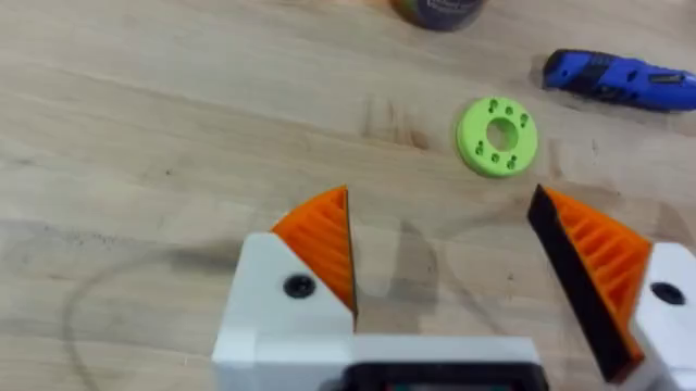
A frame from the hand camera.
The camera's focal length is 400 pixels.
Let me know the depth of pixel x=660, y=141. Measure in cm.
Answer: Measured from the camera, pixel x=660, y=141 is 47.0 cm away.
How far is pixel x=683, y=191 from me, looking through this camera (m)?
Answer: Pixel x=683, y=191 sits 0.477 m from the camera.
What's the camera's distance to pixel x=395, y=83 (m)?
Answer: Pixel x=395, y=83 appears at a camera distance of 0.418 m.
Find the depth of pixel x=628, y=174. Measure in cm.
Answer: Pixel x=628, y=174 has a depth from the camera of 46.1 cm.
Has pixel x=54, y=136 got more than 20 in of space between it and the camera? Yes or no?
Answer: No.
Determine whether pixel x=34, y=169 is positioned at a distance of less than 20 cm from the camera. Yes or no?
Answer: No.
